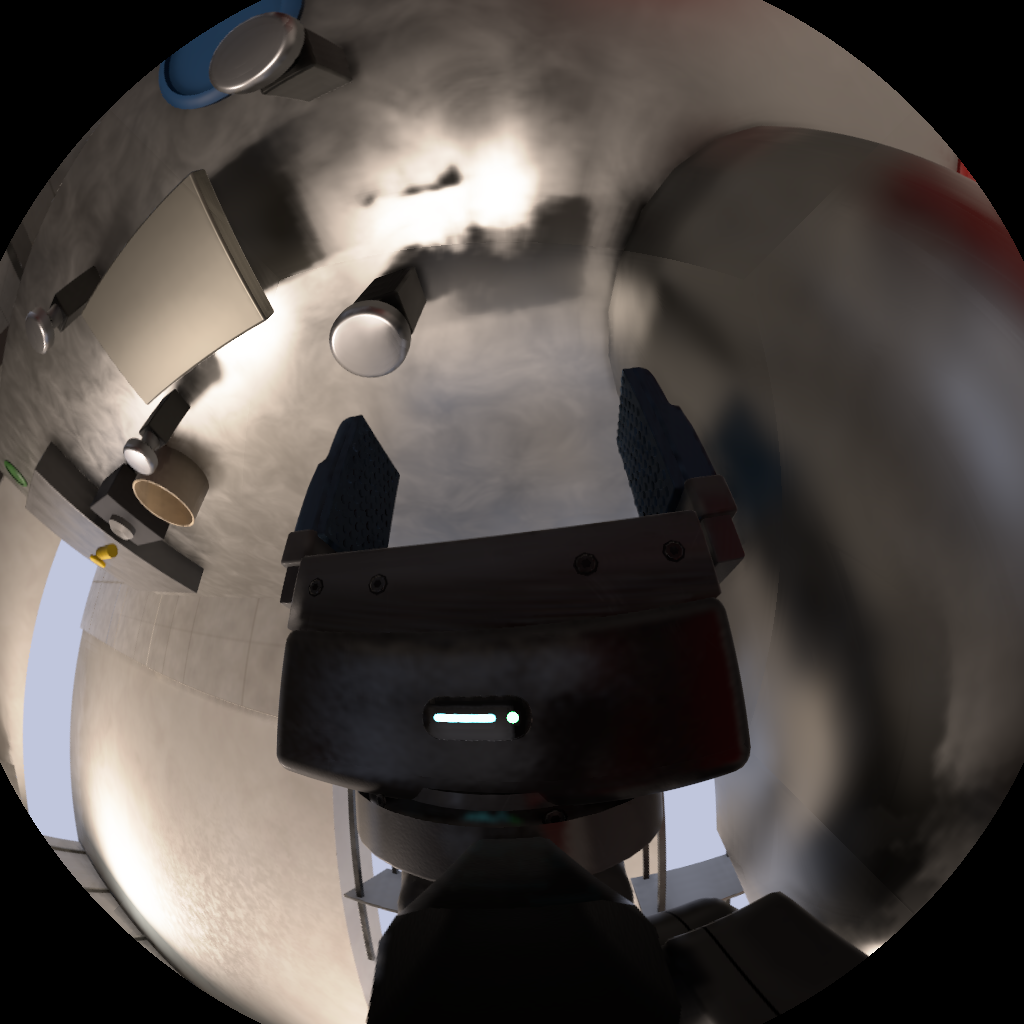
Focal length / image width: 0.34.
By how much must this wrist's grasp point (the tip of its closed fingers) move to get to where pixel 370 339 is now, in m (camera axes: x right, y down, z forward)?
(-0.058, -0.045, 0.006)

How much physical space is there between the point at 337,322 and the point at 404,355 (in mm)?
36

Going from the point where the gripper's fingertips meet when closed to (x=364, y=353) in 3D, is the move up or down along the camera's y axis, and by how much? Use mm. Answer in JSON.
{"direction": "up", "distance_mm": 41}

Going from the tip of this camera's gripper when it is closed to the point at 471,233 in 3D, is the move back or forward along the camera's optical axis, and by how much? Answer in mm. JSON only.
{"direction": "forward", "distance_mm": 26}

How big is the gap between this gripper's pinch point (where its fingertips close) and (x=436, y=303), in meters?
0.13

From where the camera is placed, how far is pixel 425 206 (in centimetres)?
13.5

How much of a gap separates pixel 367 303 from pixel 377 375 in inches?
1.47

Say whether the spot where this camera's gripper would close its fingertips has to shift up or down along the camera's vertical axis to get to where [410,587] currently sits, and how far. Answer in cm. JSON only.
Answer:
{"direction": "down", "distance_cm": 4.8}

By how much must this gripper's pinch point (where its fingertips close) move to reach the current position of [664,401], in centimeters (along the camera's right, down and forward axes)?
(5.3, -0.1, -3.3)

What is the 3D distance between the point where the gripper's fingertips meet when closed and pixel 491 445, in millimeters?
181

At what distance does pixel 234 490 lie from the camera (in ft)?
1.08

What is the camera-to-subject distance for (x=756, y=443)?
0.08 m

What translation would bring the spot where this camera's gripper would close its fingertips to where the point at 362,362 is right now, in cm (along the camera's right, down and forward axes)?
(-6.5, -3.8, 1.6)

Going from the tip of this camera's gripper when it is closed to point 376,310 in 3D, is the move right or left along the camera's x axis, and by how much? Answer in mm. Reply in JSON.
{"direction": "left", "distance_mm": 52}

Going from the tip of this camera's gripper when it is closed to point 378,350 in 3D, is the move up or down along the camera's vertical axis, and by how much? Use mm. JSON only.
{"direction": "up", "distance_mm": 42}

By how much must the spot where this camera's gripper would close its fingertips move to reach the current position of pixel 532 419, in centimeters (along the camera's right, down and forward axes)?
(2.4, -4.5, 15.5)

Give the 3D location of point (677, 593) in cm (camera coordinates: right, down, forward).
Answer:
(3.0, 1.5, 5.7)

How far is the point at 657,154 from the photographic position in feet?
0.34

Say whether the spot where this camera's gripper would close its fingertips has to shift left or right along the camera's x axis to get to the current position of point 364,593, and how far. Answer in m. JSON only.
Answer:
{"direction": "left", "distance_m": 0.025}

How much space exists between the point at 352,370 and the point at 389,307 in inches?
1.45
